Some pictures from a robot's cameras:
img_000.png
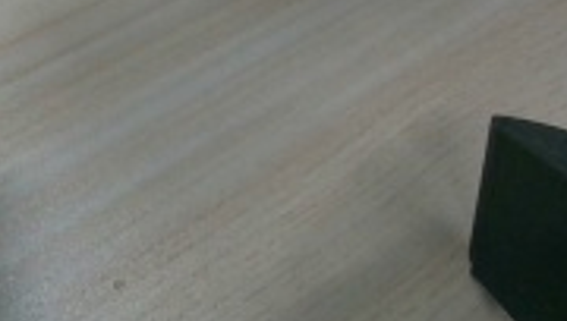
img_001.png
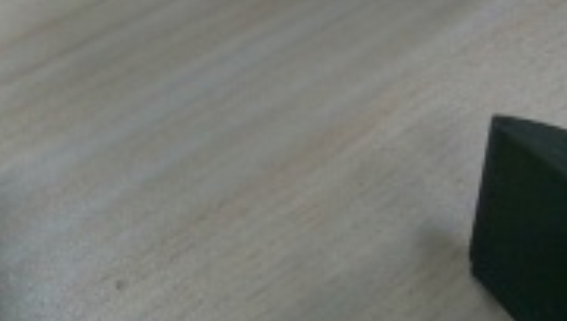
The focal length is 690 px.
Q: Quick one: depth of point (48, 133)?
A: 111 mm
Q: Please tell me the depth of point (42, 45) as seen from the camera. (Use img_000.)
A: 118 mm
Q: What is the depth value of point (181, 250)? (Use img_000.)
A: 107 mm
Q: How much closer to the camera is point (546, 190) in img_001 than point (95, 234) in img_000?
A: 21 mm
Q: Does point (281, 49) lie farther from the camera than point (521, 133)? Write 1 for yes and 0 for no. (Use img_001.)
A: 1
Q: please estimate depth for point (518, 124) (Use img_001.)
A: 93 mm
